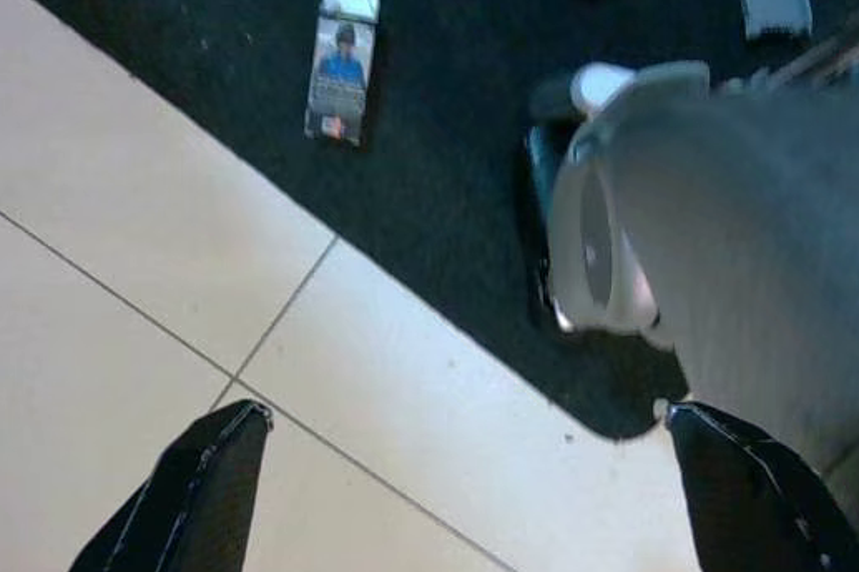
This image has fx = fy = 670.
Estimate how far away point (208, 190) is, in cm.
62.7
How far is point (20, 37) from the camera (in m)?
0.59
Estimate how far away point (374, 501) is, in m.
0.73
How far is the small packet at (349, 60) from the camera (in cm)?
58.1
